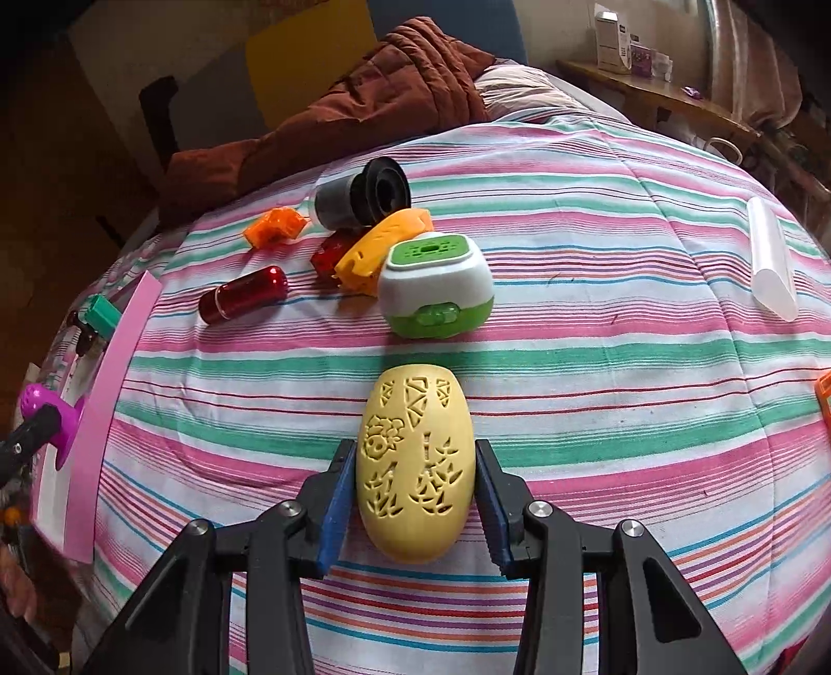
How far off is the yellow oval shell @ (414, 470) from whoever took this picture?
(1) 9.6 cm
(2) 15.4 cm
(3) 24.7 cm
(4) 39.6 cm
(1) 9.6 cm
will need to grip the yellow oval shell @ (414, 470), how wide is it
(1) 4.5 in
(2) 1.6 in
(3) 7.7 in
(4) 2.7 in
(2) 1.6 in
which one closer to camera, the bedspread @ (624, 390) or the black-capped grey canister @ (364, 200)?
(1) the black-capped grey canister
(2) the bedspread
(2) the bedspread
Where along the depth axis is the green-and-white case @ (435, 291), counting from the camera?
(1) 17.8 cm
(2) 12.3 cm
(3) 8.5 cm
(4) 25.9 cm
(2) 12.3 cm
